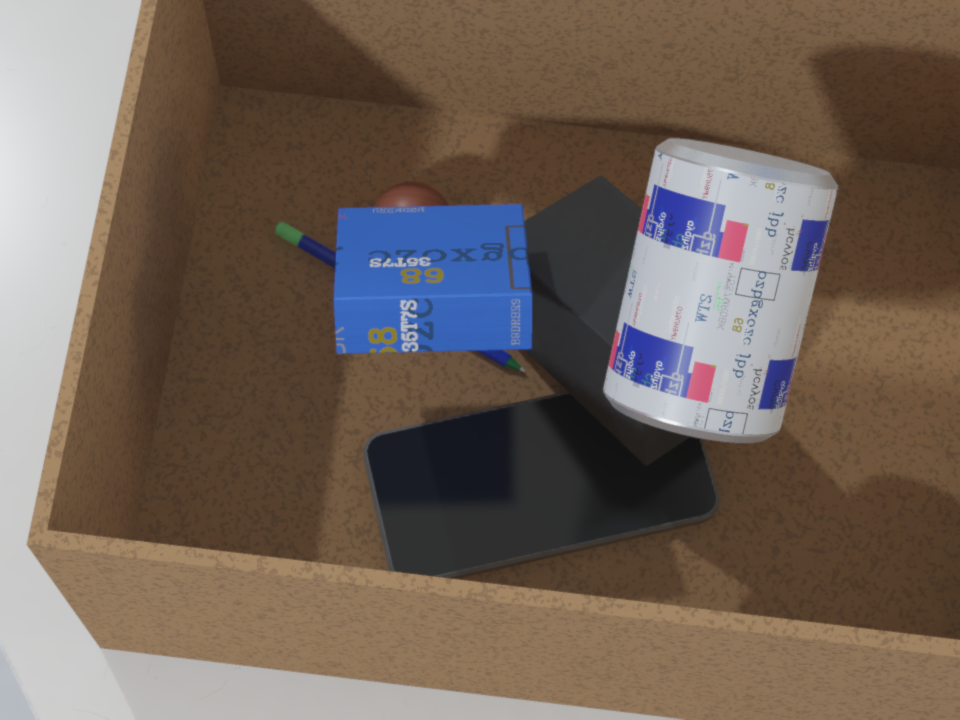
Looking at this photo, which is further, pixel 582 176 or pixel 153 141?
pixel 582 176

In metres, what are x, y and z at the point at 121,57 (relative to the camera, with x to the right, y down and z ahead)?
(-0.184, -0.155, 1.014)

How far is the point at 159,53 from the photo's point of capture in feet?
2.781

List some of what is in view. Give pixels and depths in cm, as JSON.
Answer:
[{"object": "box", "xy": [432, 279], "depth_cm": 82.3}, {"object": "phone", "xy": [524, 488], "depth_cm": 92.1}]

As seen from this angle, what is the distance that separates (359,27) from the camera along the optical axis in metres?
0.936

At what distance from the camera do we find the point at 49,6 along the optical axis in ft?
3.361

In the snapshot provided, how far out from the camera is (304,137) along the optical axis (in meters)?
0.995

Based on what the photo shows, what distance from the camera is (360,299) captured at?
0.812 m

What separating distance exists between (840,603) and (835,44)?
0.841ft

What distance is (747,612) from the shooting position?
90.9cm

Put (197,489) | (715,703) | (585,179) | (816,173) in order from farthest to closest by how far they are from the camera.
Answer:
(585,179) > (197,489) > (715,703) > (816,173)

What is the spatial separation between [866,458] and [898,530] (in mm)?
38

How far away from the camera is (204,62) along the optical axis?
0.954 m

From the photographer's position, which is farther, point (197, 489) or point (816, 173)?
point (197, 489)

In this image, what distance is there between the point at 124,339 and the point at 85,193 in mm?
165

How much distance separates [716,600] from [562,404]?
11.7cm

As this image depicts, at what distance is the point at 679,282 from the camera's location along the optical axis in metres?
0.770

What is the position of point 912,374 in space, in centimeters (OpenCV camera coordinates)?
(20.9, 0.7, 95.4)
